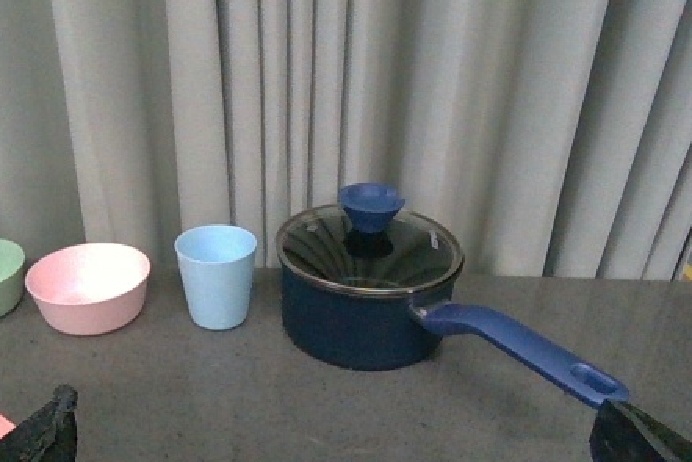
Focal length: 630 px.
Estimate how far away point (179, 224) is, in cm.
71.9
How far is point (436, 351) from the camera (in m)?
0.581
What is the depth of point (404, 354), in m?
0.550
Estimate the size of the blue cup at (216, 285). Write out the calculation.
Actual size ≈ 11.0 cm
Edges: (216, 224), (216, 329)
Size in the image = 329 - 224 = 105 px
